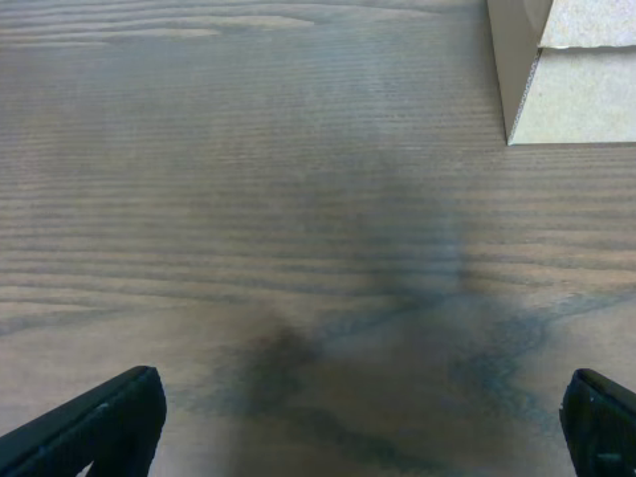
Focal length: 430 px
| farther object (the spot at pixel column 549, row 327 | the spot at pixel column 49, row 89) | spot at pixel column 49, row 89 |
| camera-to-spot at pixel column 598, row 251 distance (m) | 0.17 |
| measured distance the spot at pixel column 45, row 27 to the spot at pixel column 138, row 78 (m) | 0.10 |
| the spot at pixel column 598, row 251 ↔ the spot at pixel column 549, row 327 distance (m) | 0.04 |
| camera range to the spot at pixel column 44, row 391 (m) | 0.19 |
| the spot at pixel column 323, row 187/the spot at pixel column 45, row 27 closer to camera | spot at pixel column 323, row 187 |
